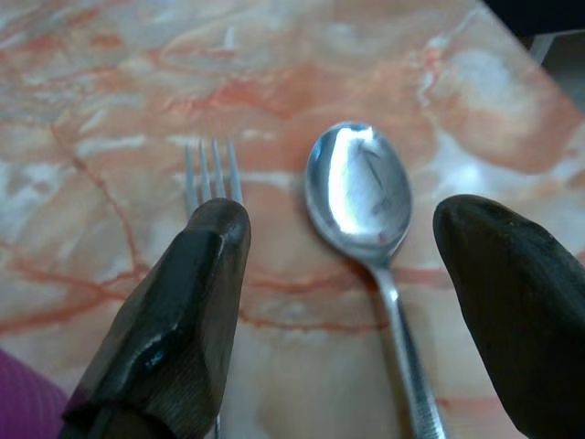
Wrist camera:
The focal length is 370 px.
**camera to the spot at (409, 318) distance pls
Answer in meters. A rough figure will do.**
0.11 metres

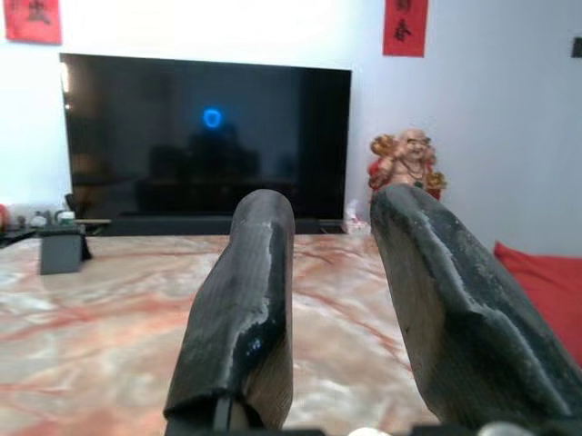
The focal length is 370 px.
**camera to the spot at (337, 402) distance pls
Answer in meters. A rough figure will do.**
0.32 metres

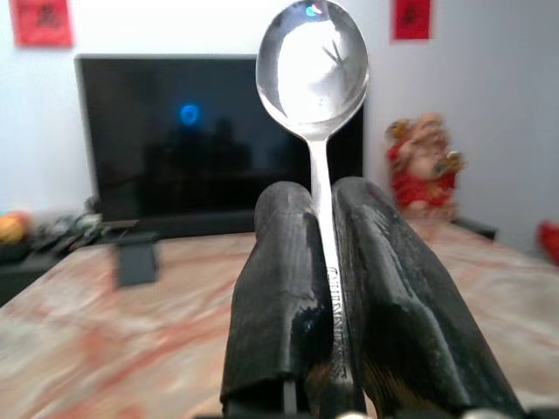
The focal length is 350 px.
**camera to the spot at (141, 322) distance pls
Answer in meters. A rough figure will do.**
0.44 metres

